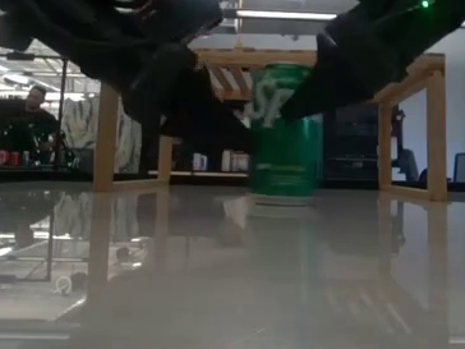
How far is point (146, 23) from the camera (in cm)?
32.1
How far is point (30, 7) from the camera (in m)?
0.308
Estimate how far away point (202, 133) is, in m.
0.307
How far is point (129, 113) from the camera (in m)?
0.259
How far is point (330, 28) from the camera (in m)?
0.264
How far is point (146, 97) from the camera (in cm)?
26.0
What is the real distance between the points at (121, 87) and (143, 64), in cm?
7.7
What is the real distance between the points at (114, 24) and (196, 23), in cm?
6.2
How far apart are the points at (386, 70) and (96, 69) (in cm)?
21.5
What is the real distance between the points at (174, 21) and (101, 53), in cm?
6.0
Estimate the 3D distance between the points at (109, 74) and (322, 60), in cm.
16.5
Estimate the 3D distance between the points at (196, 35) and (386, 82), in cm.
18.5
